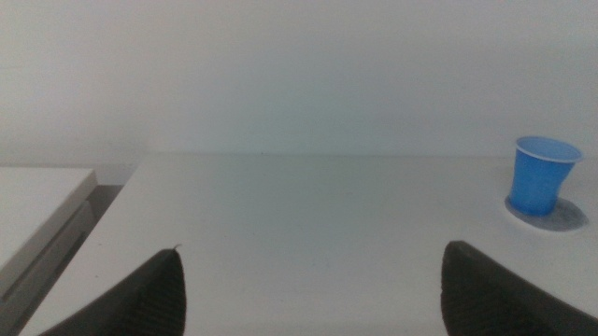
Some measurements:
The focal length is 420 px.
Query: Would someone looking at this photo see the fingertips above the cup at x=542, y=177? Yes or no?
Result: no
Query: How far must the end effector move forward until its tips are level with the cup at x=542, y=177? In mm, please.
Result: 330 millimetres
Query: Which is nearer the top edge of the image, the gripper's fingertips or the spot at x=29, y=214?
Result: the spot at x=29, y=214
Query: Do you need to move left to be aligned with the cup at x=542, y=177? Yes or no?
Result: no
